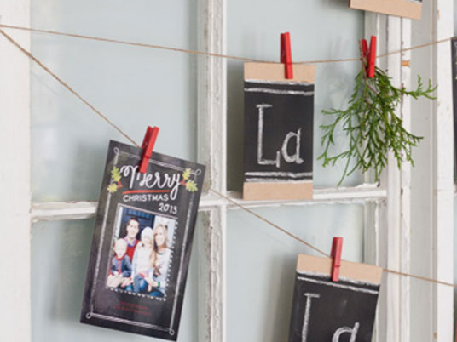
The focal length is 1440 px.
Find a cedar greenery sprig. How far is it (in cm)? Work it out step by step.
Pixel: (372, 126)
Edges: (339, 183), (418, 76)
Span in pixels = √((418 - 339)² + (183 - 76)²) = 133 px
Physical span ≈ 11.8 cm
Distance from the camera = focal length × physical span / span in pixels = 1440 × 11.8 / 133 = 127.8 cm
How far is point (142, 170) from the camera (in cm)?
118.7
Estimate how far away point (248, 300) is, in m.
1.265
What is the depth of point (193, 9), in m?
1.241
